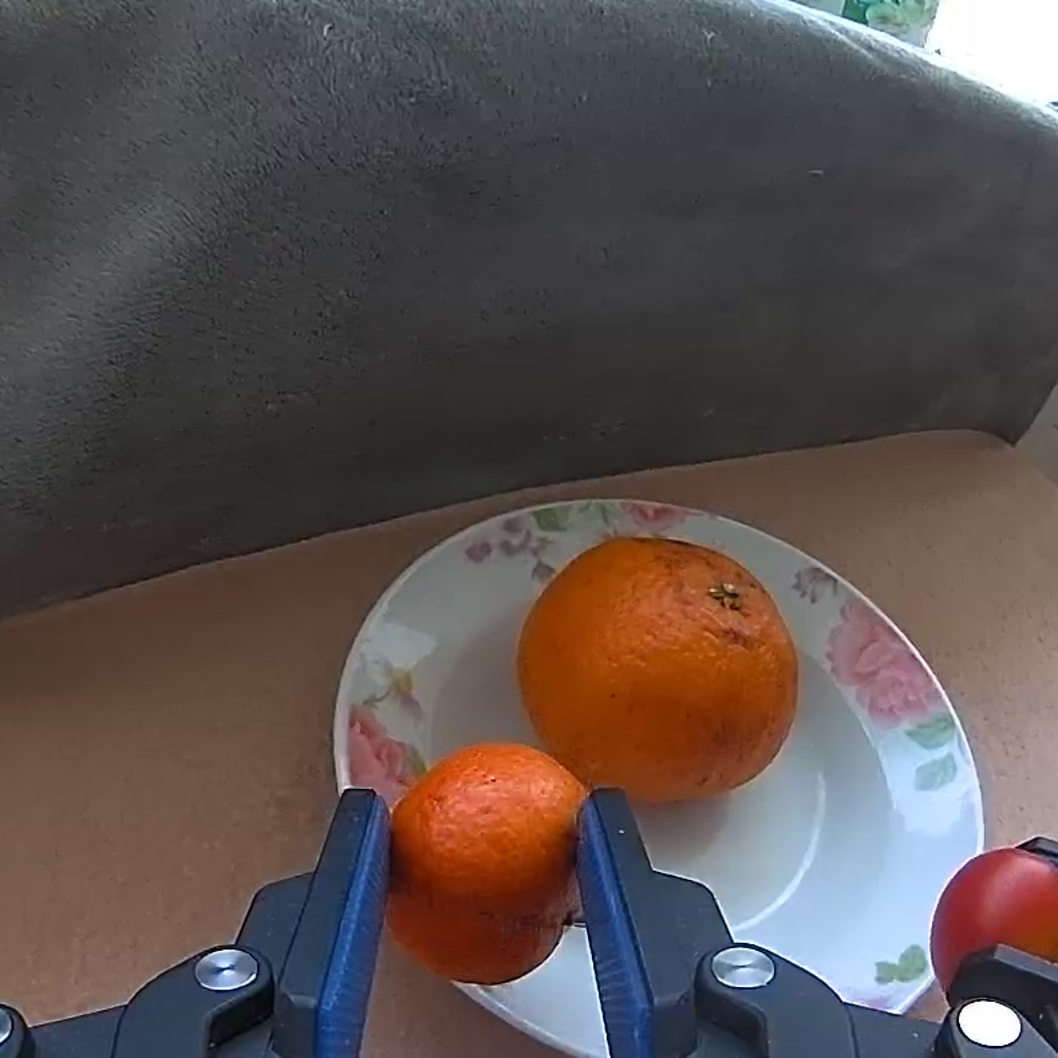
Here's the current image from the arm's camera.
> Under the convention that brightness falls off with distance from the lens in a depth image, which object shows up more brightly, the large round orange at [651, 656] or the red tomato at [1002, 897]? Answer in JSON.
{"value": "the red tomato"}
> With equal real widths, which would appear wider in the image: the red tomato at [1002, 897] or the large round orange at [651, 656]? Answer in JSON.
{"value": "the red tomato"}
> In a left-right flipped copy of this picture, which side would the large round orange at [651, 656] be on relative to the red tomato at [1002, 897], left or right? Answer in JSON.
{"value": "right"}
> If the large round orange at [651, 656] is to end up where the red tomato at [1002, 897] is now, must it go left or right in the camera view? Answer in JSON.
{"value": "right"}
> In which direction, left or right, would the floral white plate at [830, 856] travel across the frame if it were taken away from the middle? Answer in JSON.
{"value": "right"}
